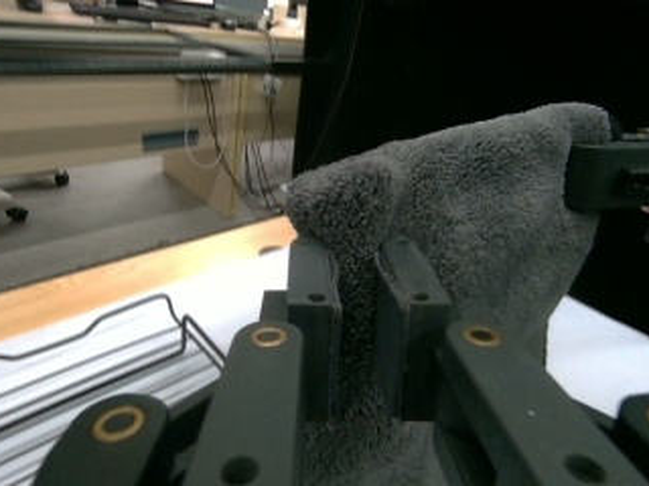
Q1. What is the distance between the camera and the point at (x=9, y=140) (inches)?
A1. 47.0

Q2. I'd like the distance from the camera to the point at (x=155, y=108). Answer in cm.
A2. 146.2

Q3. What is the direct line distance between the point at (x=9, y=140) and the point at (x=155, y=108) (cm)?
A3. 44.7

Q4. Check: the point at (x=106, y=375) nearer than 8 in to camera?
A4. no

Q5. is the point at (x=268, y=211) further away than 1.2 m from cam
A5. yes

